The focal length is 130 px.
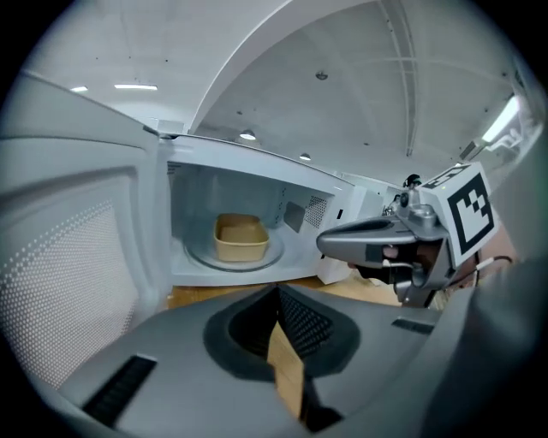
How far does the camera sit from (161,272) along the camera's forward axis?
5.66 inches

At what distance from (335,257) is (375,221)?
0.07m

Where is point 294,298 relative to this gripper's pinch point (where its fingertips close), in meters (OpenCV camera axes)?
(0.007, 0.001, -0.030)

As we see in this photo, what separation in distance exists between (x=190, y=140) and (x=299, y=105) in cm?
440.5

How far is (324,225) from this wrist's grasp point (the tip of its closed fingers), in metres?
0.19

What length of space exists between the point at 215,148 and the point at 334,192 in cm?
21.6

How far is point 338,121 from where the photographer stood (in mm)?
3227

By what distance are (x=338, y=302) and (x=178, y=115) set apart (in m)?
5.41

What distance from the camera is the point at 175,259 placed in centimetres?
19.4

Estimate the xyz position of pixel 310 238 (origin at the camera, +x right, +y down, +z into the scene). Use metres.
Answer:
(0.088, 0.044, 0.298)

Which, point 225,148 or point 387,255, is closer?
point 387,255

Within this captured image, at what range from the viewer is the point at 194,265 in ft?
0.66

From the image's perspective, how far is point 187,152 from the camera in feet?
0.41

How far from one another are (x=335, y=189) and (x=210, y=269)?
0.28 metres

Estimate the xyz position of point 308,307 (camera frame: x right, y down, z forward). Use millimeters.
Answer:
(22, 55, 70)

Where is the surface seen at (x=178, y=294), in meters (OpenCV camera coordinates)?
(-0.165, 0.131, 0.176)

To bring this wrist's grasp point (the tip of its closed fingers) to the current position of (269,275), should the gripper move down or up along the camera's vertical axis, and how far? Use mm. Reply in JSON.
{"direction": "down", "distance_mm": 59}

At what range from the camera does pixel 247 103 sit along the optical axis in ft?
10.64

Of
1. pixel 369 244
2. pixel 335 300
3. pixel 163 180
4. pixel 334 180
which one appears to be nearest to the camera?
pixel 335 300

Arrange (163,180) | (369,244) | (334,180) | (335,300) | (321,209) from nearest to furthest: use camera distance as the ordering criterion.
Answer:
1. (335,300)
2. (369,244)
3. (163,180)
4. (334,180)
5. (321,209)

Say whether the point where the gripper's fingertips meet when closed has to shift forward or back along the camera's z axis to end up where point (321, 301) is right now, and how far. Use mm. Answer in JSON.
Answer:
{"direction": "back", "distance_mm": 40}

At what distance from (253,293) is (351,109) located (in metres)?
4.42

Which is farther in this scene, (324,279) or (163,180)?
(324,279)

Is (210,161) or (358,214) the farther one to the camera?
(358,214)

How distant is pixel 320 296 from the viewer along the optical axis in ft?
0.25

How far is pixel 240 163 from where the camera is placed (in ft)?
0.51

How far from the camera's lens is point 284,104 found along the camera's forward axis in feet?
10.04
